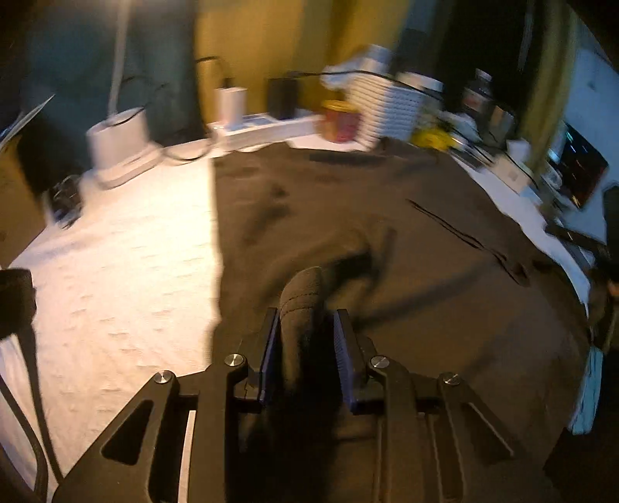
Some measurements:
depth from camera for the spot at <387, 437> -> Around 4.3 cm.
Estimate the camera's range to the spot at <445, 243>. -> Around 22.0 cm.
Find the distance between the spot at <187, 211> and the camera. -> Around 20.4 cm.
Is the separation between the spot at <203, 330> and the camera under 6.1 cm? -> No.
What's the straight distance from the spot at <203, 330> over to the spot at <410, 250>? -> Around 18.2 cm.
